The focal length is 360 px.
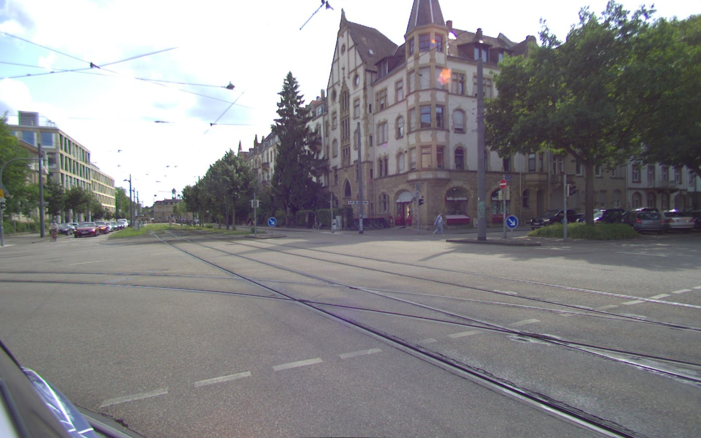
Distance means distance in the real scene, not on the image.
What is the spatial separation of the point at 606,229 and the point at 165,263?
22.2 meters

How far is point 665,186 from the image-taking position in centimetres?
4697

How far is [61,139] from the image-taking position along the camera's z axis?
7283 centimetres

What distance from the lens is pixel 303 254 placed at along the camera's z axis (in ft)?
47.8

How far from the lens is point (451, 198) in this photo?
40.5m

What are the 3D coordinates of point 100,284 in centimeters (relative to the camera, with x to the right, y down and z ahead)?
(-580, 154, 864)

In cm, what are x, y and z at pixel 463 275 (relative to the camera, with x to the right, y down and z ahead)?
(283, 133, 869)

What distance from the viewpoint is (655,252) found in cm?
1301

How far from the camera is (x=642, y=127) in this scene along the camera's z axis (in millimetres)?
22853

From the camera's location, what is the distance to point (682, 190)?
164 feet

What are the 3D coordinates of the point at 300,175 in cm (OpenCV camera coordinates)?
(-580, -531, 4717)

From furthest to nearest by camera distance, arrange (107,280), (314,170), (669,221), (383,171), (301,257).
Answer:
(314,170) → (383,171) → (669,221) → (301,257) → (107,280)

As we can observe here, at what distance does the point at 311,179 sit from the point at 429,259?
41358 mm

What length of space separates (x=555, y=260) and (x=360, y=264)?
596 cm

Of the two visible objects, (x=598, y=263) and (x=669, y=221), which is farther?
(x=669, y=221)

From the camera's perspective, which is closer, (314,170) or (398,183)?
(398,183)

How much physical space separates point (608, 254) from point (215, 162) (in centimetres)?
4298

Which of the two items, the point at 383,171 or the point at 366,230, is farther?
the point at 383,171

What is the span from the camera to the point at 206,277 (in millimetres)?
9393

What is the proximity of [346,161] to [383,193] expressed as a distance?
7.66m

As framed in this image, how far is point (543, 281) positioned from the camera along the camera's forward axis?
752cm

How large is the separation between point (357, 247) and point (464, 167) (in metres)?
21.8

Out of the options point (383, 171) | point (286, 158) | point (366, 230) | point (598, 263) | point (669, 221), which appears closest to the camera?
point (598, 263)
